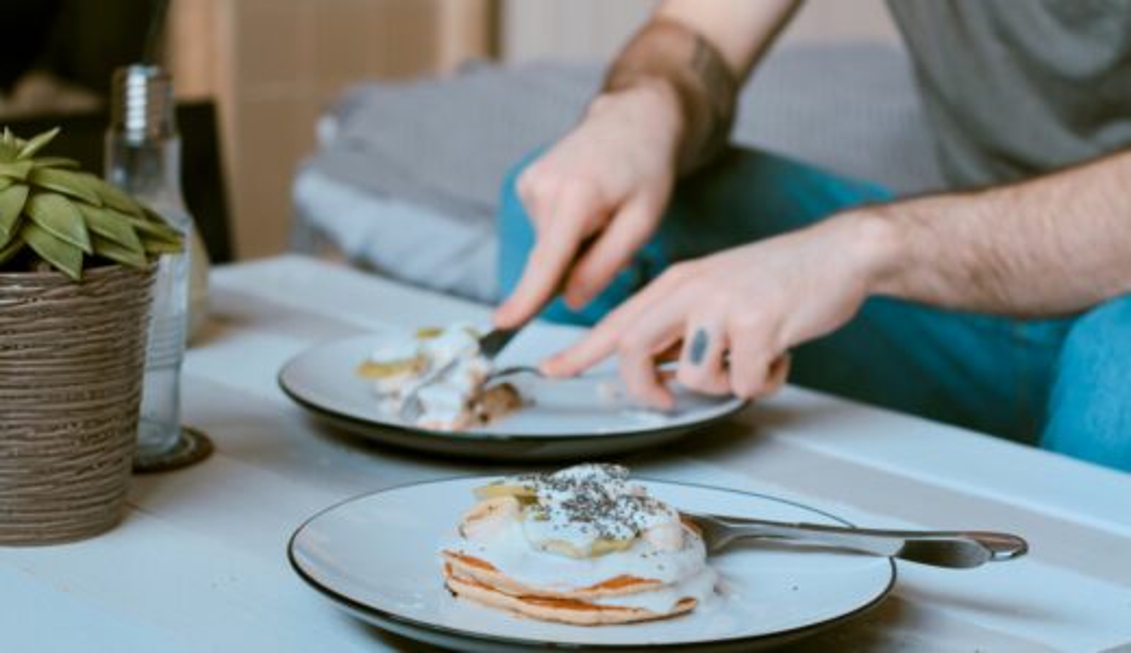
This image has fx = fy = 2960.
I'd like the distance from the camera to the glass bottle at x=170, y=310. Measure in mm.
About 1537 millimetres.

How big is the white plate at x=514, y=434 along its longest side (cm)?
About 25.1 centimetres.

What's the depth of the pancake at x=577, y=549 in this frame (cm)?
About 128.2 centimetres.

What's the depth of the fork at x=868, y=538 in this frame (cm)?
About 134.8 centimetres.

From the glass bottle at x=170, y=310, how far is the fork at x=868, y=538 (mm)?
About 406 millimetres.

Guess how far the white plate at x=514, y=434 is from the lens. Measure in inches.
About 60.0 inches.

